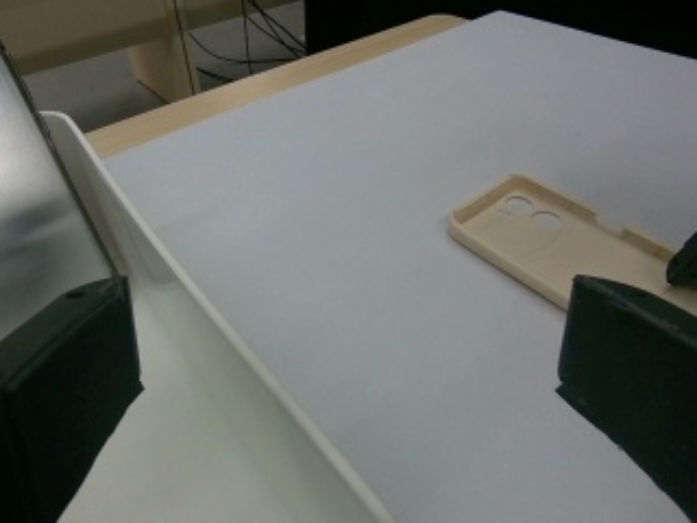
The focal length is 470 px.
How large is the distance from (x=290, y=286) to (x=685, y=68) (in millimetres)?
474

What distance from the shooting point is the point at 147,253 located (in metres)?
0.189

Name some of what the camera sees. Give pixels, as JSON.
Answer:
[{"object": "white tray", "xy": [177, 295]}]

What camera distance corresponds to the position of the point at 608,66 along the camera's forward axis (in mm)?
503

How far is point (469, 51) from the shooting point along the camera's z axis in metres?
0.535

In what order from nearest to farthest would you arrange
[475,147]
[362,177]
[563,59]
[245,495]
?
[245,495]
[362,177]
[475,147]
[563,59]

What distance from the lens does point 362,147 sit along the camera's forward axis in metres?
0.395

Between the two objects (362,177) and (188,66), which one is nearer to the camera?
(362,177)

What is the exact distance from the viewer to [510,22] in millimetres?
599

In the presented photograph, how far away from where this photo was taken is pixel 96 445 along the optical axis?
0.254ft

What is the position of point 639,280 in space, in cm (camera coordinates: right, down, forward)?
(17.0, 1.1, 28.9)

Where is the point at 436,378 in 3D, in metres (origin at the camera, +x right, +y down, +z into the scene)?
(0.043, 0.057, 0.236)

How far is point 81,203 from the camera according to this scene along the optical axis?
0.802 ft

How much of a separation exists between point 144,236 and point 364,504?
12.1 cm

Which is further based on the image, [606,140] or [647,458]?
[606,140]

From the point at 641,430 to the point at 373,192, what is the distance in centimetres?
28.1

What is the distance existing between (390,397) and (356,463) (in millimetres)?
36

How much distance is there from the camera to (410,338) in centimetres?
25.3
